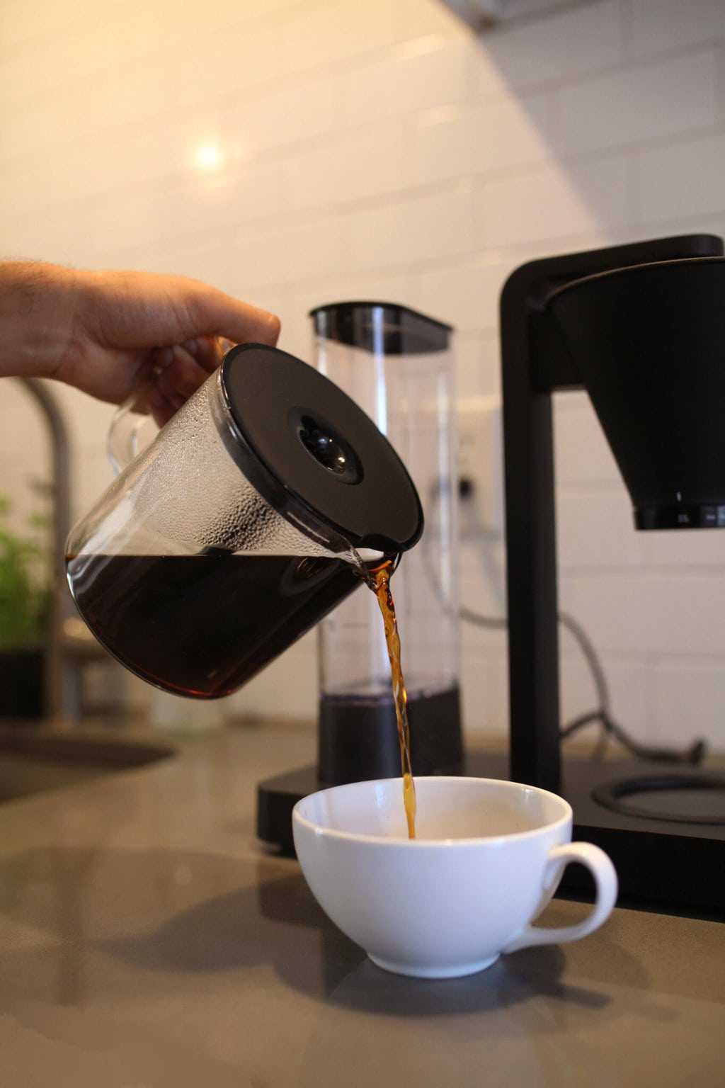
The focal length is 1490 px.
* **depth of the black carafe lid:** 0.64 meters.
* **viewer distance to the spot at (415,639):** 0.86 meters.
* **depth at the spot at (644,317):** 0.66 meters.
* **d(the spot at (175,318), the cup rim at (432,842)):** 0.37 meters.
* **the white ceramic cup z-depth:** 0.56 meters.
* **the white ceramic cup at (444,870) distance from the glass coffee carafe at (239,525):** 0.17 meters.
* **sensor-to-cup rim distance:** 0.56 meters.
